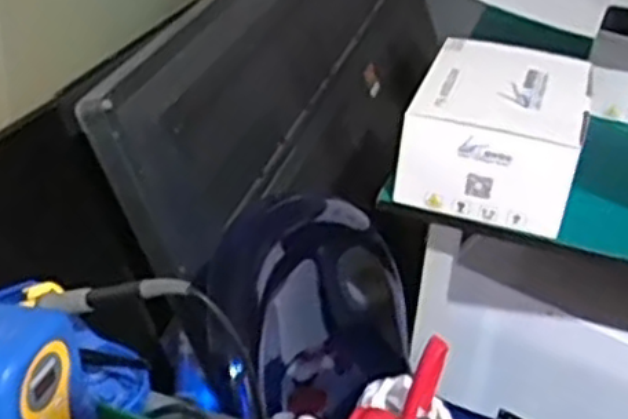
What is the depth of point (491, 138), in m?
1.04
